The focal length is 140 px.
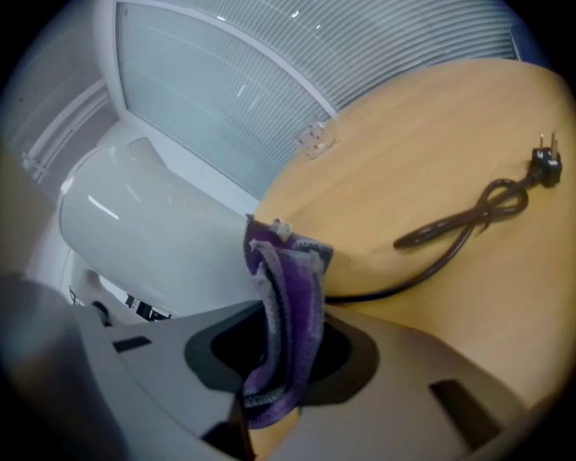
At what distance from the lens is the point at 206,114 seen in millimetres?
692

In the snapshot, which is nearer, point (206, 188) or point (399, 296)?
point (399, 296)

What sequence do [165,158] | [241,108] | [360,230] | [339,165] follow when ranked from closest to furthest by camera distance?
[360,230] < [339,165] < [241,108] < [165,158]

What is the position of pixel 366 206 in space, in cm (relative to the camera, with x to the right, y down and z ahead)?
(9.5, -2.9, 15.6)

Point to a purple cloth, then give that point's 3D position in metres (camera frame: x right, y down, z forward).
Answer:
(288, 291), at (0.000, 0.032, 0.071)

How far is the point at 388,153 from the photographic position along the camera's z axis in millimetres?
164

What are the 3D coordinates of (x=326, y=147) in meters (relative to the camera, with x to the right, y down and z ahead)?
(0.101, -0.217, 0.328)

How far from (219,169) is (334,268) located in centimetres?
141.1

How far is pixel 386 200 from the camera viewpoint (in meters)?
0.137

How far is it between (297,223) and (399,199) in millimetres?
168

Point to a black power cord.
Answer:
[462,225]

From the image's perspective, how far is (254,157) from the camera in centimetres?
94.2

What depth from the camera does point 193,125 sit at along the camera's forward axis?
795 millimetres

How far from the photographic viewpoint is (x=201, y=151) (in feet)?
3.378

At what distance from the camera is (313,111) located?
53.9 centimetres

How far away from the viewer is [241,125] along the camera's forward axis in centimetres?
72.9

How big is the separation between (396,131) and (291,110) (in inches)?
23.96

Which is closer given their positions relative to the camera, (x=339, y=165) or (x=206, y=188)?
(x=339, y=165)

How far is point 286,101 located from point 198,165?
108.5 cm
